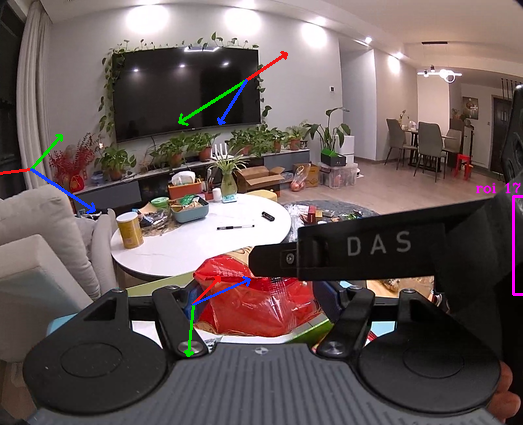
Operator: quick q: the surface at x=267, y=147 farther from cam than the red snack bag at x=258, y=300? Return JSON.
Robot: {"result": true}
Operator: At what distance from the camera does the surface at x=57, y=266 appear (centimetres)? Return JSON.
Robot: {"result_cm": 34.6}
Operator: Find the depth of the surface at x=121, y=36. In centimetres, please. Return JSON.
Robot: {"result_cm": 155.9}
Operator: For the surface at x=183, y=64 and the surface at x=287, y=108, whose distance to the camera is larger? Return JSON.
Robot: {"result": "surface at x=287, y=108"}
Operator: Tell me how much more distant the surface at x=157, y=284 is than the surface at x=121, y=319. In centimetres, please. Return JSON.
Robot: {"result_cm": 29.4}
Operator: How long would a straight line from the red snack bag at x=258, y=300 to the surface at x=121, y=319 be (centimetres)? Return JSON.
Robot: {"result_cm": 7.9}
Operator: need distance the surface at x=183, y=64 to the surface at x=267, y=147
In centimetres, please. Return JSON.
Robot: {"result_cm": 129.3}
